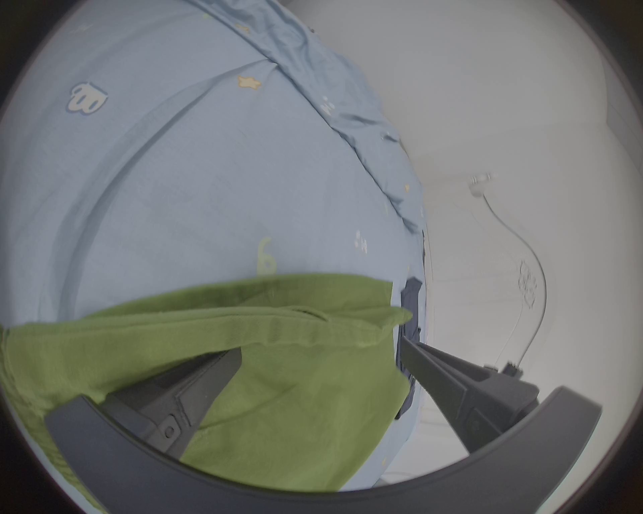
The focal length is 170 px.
1. Give me the depth of the surface at [418, 209]. Report lengths in m. Round it. Number only.
0.64
2. Quick one: depth of the surface at [468, 248] in m? Round it. Number only.
0.78
3. is the surface at [278, 232] more distant from the lens than the surface at [418, 318]
no
4. Measure the surface at [418, 318] to the surface at [468, 248], straight line. Report lengths in m. Round it. Number only.
0.52
5. What depth would a depth sensor at the camera report for the surface at [451, 177] in m? Round it. Number only.
0.98
6. The surface at [319, 302] is less than 0.1 meters from camera, true?
no
7. From this vantage point, how far off is the surface at [310, 237] in m? Round it. Number only.
0.21
